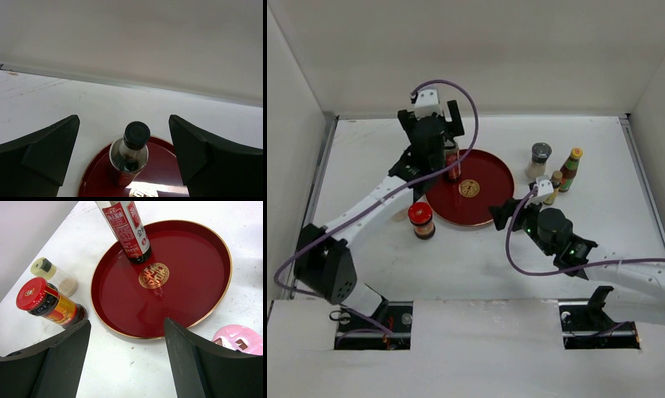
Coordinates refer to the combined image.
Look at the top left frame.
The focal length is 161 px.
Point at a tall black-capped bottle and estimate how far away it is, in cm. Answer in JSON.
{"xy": [130, 153], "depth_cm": 23.8}
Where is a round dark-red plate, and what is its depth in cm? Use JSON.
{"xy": [164, 168], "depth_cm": 41.8}
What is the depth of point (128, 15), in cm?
38.7
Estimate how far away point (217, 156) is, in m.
0.07
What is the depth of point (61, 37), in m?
0.46
